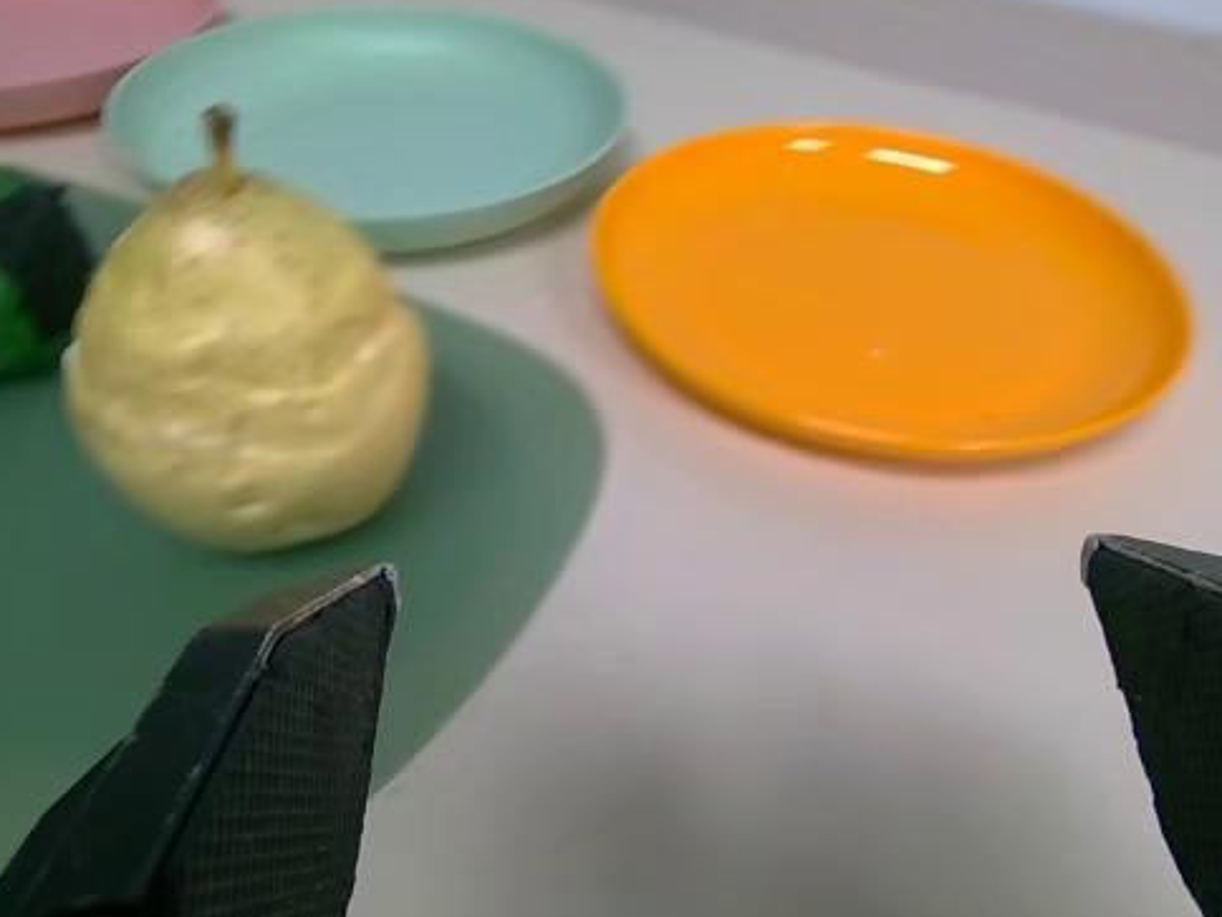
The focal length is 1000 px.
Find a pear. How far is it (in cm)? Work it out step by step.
Position in the image: (248, 359)
Endpoints: (114, 243), (384, 501)
Apparent span = √((384 − 114)² + (501 − 243)²) = 373 px
Physical span ≈ 7.3 cm
Depth = focal length × physical span ÷ apparent span = 1000 × 7.3 ÷ 373 = 19.6 cm
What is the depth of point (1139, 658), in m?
0.090
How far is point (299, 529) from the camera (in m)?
0.216
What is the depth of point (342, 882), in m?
0.083
